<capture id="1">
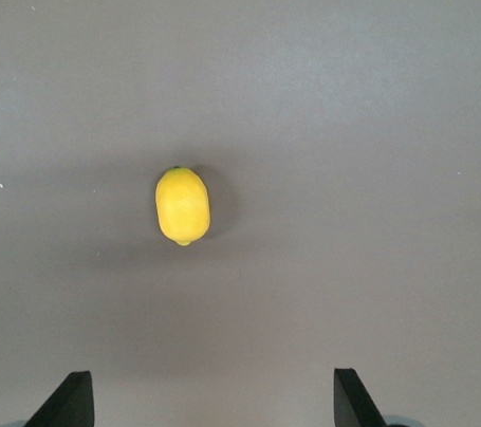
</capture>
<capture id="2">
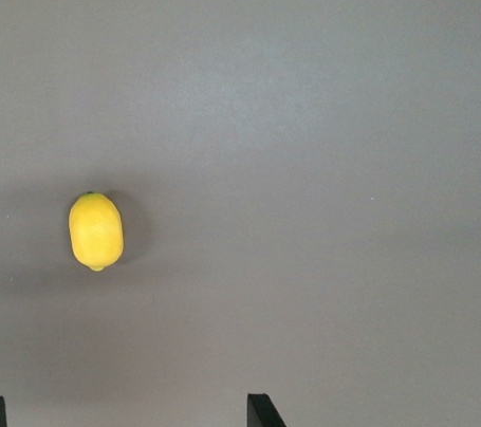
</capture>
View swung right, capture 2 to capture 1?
no
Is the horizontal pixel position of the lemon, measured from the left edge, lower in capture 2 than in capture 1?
yes
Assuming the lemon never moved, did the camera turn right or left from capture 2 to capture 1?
left
